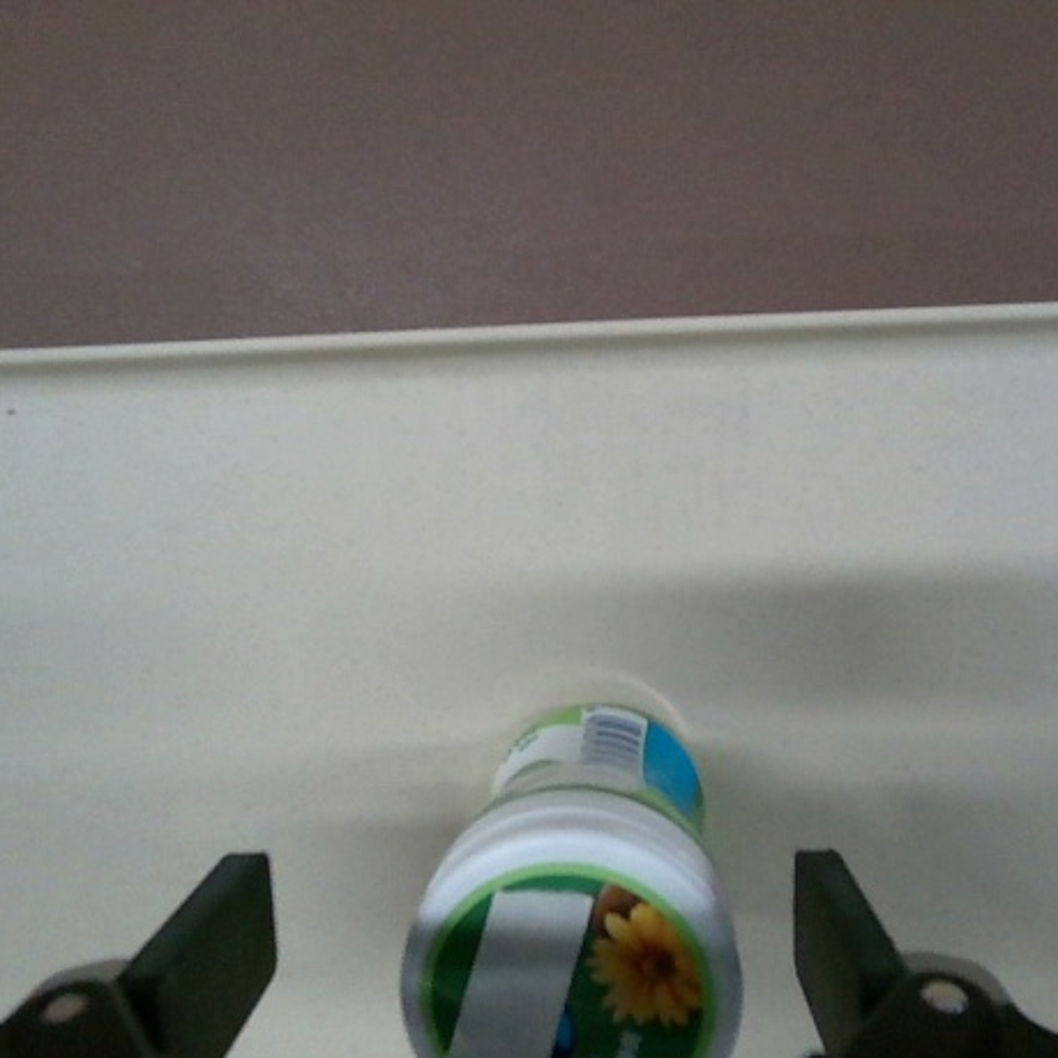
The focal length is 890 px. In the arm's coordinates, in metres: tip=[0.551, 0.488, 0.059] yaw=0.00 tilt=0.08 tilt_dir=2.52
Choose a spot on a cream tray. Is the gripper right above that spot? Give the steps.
Cream tray: pixel (123, 577)
Spot straight below the gripper: (538, 859)
Error right in the image ≈ -0.113 m
Error up in the image ≈ 0.044 m
Image right, in the arm's axes = (cos(yaw), sin(yaw)) = (cos(0.00), sin(0.00)) = (1.000, 0.000)
Image up, in the arm's axes = (-sin(yaw), cos(yaw)) = (0.000, 1.000)
Move = error right × image right + error up × image up = -0.113 × (1.000, 0.000) + 0.044 × (0.000, 1.000) = (-0.113, 0.044) m
Goal = tip + move = (0.551, 0.488) + (-0.113, 0.044) = (0.438, 0.532) m
Distance to move = √((-0.113)² + 0.044²) = 0.121 m
Lined up (within 0.02 m)? 0.121 ≥ 0.02, so no
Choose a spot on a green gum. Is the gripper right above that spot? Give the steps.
Green gum: pixel (575, 936)
Spot straight below the gripper: (538, 859)
Error right in the image ≈ 0.009 m
Error up in the image ≈ -0.004 m
Image right, in the arm's axes = (cos(yaw), sin(yaw)) = (cos(0.00), sin(0.00)) = (1.000, 0.000)
Image up, in the arm's axes = (-sin(yaw), cos(yaw)) = (0.000, 1.000)
Move = error right × image right + error up × image up = 0.009 × (1.000, 0.000) + (-0.004) × (0.000, 1.000) = (0.009, -0.004) m
Goal = tip + move = (0.551, 0.488) + (0.009, -0.004) = (0.560, 0.484) m
Distance to move = √(0.009² + (-0.004)²) = 0.010 m
Lined up (within 0.02 m)? 0.010 < 0.02, so yes
